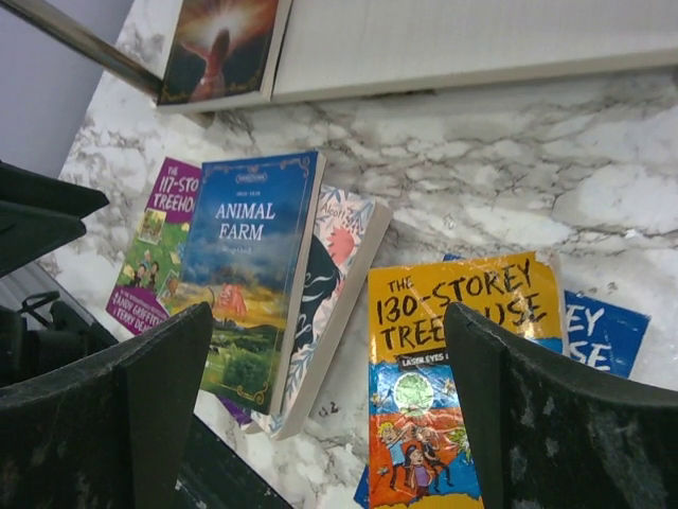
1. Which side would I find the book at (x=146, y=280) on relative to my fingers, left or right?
Should be left.
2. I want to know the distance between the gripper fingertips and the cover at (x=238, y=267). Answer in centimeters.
About 22.6 centimeters.
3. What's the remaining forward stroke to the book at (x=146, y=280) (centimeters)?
19.8 centimeters forward.
